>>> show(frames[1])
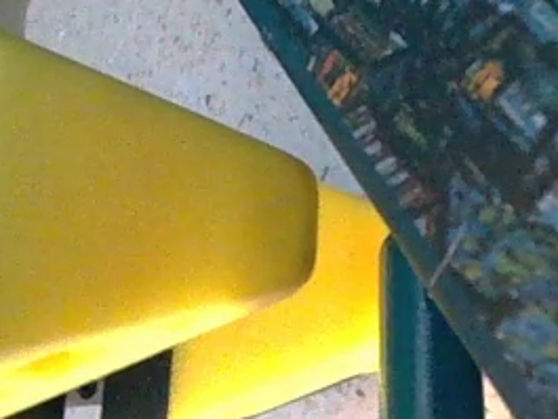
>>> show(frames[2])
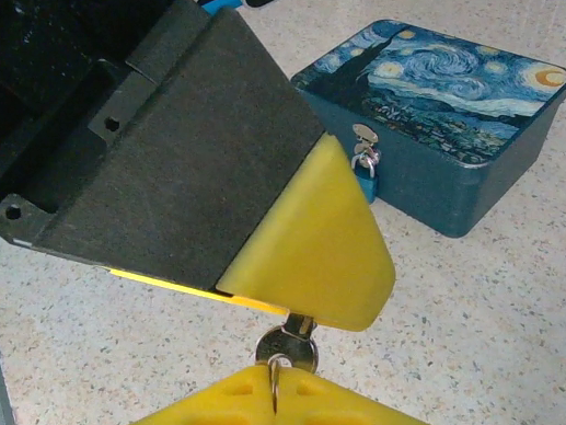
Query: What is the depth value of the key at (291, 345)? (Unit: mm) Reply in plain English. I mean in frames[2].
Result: Along the camera's viewing axis, the key at (291, 345) is 96 millimeters out.
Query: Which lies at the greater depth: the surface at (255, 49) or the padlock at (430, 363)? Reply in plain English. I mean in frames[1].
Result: Given the surface at (255, 49) and the padlock at (430, 363), the farther one from the lens is the surface at (255, 49).
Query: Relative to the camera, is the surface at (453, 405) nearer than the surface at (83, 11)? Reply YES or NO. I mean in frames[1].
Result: YES
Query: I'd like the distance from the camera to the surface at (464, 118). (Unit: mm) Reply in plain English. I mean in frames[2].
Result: The surface at (464, 118) has a depth from the camera of 296 millimeters.
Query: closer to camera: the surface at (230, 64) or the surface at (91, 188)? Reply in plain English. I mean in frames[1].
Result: Between the surface at (230, 64) and the surface at (91, 188), the one more in the foreground is the surface at (91, 188).
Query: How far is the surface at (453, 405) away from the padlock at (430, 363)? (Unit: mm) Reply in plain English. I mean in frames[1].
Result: Going straight from the surface at (453, 405) to the padlock at (430, 363) covers 5 millimeters.
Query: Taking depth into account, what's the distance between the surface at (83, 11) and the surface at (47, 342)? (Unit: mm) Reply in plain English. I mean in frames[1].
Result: distance from the surface at (83, 11) to the surface at (47, 342) is roughly 328 millimeters
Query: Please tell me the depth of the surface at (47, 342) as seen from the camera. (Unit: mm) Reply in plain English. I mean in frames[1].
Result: The distance between the lens and the surface at (47, 342) is 81 millimeters.
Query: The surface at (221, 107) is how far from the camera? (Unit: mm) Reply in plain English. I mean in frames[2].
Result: The depth of the surface at (221, 107) is 79 millimeters.
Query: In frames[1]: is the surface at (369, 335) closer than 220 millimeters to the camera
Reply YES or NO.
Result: YES
